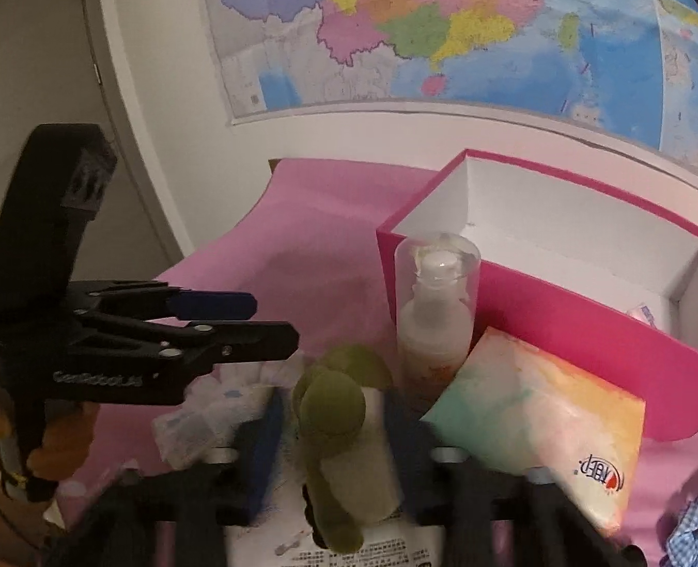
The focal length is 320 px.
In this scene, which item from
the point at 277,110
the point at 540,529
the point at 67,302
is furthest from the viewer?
the point at 277,110

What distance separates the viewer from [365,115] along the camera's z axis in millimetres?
421

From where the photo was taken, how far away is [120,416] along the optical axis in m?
0.22

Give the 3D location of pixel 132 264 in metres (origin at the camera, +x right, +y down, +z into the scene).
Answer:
(-0.921, -0.102, 1.133)

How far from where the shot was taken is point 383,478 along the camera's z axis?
109 mm

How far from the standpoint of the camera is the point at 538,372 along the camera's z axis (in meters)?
0.15

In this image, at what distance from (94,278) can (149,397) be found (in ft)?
4.39

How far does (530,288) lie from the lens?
156 millimetres

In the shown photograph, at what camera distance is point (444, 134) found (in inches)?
14.29

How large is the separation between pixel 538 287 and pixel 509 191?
0.605 feet

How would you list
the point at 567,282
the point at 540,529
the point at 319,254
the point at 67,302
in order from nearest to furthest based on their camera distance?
1. the point at 540,529
2. the point at 67,302
3. the point at 567,282
4. the point at 319,254

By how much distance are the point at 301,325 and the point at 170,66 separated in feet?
2.94

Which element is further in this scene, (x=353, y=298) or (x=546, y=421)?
(x=353, y=298)

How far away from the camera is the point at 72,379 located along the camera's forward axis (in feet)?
0.23

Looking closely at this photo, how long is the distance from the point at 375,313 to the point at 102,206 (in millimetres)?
1266

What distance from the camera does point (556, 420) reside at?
123 millimetres

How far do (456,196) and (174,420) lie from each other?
1.084ft

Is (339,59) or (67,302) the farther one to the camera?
(339,59)

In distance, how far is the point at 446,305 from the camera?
153mm

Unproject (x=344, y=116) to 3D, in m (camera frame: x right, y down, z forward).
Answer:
(-0.005, -0.259, 0.446)

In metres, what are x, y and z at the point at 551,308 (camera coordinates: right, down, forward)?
(0.114, 0.011, 0.152)

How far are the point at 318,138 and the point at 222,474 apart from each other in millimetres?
533

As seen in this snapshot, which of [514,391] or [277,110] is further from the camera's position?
[277,110]
